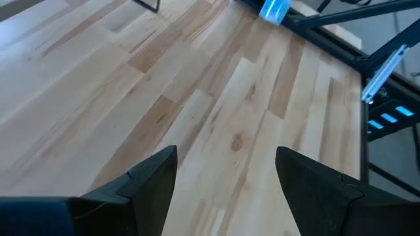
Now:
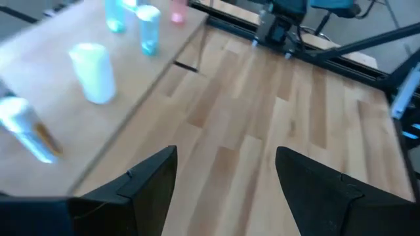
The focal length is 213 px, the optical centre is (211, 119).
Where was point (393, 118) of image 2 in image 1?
[362, 102]
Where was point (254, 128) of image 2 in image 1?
[207, 84]
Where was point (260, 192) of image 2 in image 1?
[196, 152]
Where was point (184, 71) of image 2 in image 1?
[141, 8]
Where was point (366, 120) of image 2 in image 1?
[334, 99]
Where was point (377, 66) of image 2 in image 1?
[360, 47]
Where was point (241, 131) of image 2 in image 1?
[191, 84]
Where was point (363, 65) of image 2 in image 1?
[345, 42]
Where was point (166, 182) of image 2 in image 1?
on the gripper
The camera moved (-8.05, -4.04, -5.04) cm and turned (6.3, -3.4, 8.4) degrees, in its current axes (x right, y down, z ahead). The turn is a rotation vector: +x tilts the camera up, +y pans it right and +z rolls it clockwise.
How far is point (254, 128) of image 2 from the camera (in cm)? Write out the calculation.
Match in image 1: (207, 84)
Lens distortion: small
Corrected for the turn = (207, 84) rotated by (-6.3, 3.4, -8.4) degrees = (216, 108)
Disparity in x = 216 - 254 = -38 px
Pixels from centre = 216 - 211 = 5 px
Depth = (focal length * move right - pixels from centre * move ahead) / disparity = (213 * (-8.05) - 5 * (-5.04)) / (-38) = (-1714.65 - (-25.2)) / (-38) = -1689.45 / (-38) = 44.5 cm
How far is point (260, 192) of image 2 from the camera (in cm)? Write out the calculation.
Match in image 1: (196, 152)
Lens distortion: small
Corrected for the turn = (196, 152) rotated by (-6.3, 3.4, -8.4) degrees = (215, 177)
Disparity in x = 215 - 260 = -45 px
Pixels from centre = 215 - 211 = 4 px
Depth = (focal length * move right - pixels from centre * move ahead) / disparity = (213 * (-8.05) - 4 * (-5.04)) / (-45) = (-1714.65 - (-20.16)) / (-45) = -1694.49 / (-45) = 37.7 cm
